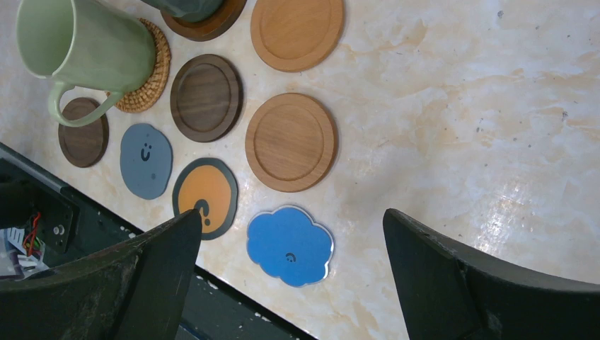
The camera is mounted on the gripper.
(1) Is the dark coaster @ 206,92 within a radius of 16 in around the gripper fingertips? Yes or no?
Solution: Yes.
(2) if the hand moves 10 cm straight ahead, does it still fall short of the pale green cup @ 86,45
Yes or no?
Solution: Yes.
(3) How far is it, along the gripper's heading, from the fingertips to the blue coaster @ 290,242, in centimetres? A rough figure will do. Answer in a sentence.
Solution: Depth-wise, along the approach, the blue coaster @ 290,242 lies in front of the fingers by 5 cm.
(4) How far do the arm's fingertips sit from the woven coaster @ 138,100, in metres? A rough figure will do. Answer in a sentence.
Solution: From the end effector fingertips to the woven coaster @ 138,100 it is 0.29 m.
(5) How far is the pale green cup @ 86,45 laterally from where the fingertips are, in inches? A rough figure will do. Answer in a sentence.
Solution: Seen from the wrist camera, the pale green cup @ 86,45 is offset from the fingertips by 7 in left.
